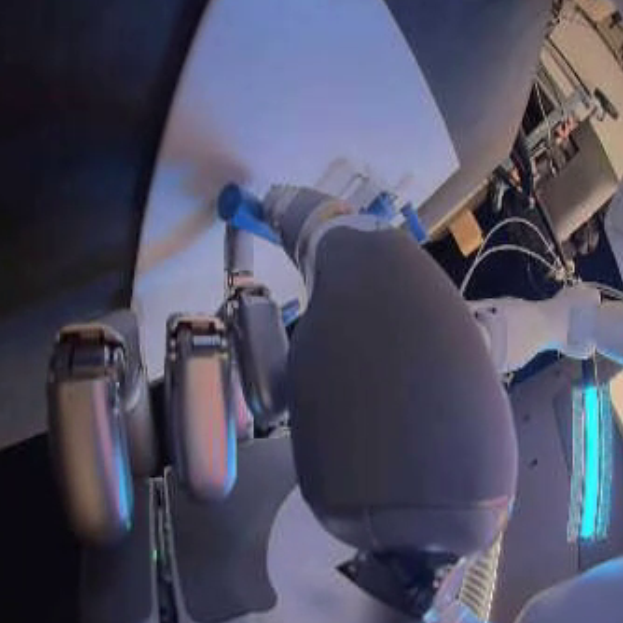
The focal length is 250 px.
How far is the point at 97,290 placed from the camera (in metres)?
0.108

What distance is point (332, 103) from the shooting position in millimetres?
103

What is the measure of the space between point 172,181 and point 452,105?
21.0cm

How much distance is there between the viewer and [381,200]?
0.177 meters

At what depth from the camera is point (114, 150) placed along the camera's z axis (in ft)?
0.206

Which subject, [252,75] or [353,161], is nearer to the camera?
[252,75]

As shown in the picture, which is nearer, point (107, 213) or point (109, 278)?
point (107, 213)

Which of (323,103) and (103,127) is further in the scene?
(323,103)

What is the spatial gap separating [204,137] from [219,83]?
0.76 inches

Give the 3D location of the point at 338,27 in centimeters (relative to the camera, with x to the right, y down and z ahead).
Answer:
(1.2, -8.5, 7.0)

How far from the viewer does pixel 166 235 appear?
0.110 meters

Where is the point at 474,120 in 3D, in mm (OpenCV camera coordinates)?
(182, -162, 211)

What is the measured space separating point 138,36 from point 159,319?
0.166 m

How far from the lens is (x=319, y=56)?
78 mm

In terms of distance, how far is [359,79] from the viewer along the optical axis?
0.098 meters

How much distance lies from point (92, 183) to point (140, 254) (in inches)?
1.78

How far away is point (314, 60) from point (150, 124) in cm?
6.5

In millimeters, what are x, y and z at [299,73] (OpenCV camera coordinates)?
(-3, -74, 80)

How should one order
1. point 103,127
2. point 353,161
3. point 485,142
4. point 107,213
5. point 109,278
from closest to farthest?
point 103,127 → point 107,213 → point 109,278 → point 353,161 → point 485,142

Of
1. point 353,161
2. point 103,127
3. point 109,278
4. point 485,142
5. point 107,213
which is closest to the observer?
point 103,127

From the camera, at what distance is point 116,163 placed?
67mm

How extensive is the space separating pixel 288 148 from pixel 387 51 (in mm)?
62

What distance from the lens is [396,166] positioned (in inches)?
7.67
